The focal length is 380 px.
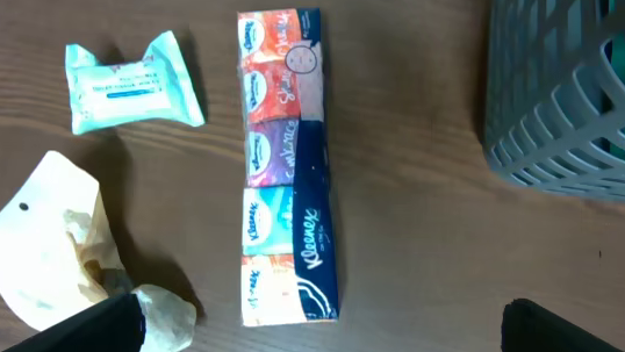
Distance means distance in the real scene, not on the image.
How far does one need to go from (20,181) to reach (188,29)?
226mm

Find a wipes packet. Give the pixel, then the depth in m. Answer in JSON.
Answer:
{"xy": [134, 84], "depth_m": 0.337}

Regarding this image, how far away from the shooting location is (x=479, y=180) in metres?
0.349

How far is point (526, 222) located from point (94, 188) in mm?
379

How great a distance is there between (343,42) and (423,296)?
0.853 ft

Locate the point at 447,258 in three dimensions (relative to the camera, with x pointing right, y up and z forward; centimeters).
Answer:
(12.2, -7.4, 33.5)

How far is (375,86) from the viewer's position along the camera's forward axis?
1.233 ft

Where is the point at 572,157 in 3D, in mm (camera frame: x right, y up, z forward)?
(148, 11, 211)

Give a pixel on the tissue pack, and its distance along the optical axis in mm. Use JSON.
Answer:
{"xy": [285, 171], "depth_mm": 299}

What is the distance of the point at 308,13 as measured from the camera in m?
0.337

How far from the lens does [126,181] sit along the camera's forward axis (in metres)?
0.369

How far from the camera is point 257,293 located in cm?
28.7

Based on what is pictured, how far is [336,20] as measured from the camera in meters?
0.395

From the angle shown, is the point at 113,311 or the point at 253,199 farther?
the point at 253,199

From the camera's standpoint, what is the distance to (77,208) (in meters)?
0.317

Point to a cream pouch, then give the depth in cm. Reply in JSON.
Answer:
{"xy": [41, 252], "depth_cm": 33.7}

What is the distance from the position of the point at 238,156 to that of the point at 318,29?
0.138 metres

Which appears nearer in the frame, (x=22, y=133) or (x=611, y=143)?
(x=611, y=143)

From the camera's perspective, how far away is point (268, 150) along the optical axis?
0.304 m

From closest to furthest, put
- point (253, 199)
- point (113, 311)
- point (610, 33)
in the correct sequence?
point (113, 311), point (610, 33), point (253, 199)
